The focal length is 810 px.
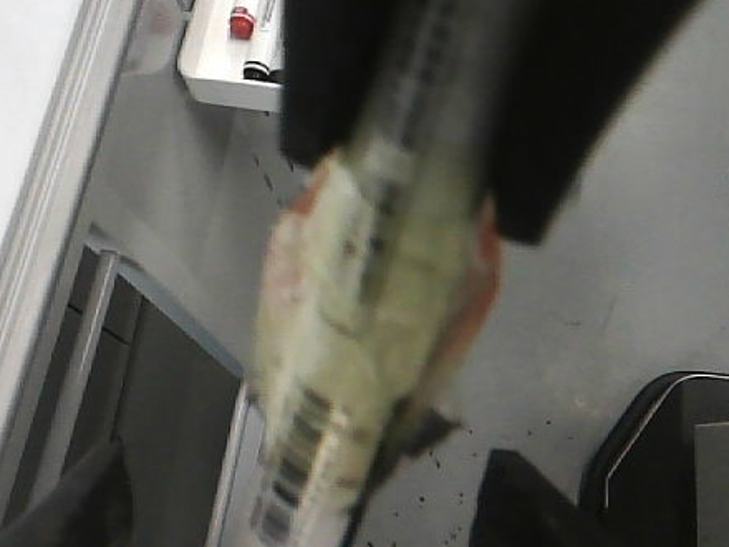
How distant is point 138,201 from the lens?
391 mm

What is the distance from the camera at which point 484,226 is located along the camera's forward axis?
0.08m

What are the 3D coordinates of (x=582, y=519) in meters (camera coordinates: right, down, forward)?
(0.025, 0.028, 0.097)

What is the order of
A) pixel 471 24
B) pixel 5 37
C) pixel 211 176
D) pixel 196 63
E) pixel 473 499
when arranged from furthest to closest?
pixel 473 499 > pixel 211 176 > pixel 196 63 > pixel 5 37 > pixel 471 24

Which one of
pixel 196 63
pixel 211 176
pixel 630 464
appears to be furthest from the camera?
pixel 630 464

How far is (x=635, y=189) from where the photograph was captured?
3.720ft

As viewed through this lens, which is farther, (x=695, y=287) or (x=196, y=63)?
(x=695, y=287)

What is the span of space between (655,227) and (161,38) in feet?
2.78

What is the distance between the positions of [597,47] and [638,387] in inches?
40.53

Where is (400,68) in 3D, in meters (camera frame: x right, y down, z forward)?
(0.003, -0.018, 0.071)

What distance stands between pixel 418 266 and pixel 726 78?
1.23m

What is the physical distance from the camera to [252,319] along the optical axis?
59.6 centimetres

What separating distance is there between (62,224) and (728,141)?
3.500 ft

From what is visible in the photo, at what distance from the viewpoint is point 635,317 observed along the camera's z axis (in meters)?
1.06

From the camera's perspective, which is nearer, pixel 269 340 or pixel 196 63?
pixel 269 340

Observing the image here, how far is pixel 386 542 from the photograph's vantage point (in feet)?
3.28

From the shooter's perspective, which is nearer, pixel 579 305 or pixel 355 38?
pixel 355 38

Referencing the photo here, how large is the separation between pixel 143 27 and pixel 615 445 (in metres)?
0.80

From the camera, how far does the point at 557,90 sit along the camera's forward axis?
68 mm

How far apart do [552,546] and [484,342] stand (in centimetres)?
100.3

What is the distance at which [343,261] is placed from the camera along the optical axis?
3.17 inches

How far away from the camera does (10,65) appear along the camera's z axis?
258 mm

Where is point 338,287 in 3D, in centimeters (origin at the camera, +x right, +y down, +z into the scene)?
(-0.3, 0.1, 8.2)
